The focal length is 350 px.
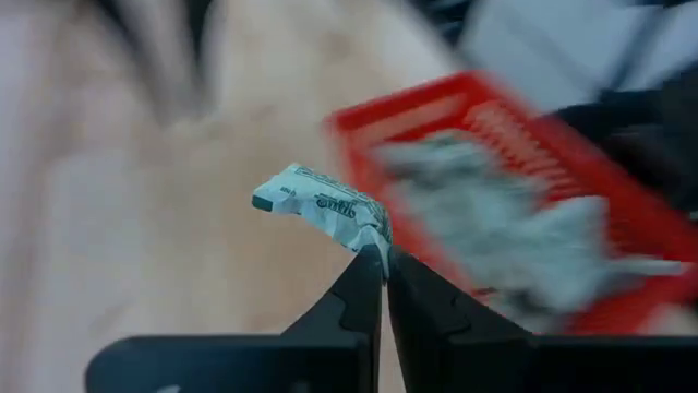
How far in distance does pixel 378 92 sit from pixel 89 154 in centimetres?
20.6

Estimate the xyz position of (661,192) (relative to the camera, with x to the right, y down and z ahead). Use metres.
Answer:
(0.176, -0.004, 0.199)

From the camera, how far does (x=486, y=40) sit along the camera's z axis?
1.830 m

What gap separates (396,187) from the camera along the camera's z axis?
18.4 cm

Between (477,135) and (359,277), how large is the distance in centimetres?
16.6

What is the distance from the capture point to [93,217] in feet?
0.635

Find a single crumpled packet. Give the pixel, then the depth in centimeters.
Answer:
(317, 204), 11.5 centimeters

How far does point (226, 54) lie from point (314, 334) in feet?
0.972

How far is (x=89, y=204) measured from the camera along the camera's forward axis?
19.8 cm

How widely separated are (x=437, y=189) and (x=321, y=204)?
0.089m

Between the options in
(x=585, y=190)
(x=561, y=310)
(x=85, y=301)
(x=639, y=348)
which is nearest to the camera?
(x=639, y=348)

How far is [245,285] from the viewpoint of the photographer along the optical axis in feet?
0.592

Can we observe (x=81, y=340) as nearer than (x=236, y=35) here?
Yes

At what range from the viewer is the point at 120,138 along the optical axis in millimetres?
229

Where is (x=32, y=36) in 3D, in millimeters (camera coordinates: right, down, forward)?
(-257, -131, 282)

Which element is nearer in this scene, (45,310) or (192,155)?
(45,310)

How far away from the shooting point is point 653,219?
16.5 centimetres

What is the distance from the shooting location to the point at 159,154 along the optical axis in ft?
0.737
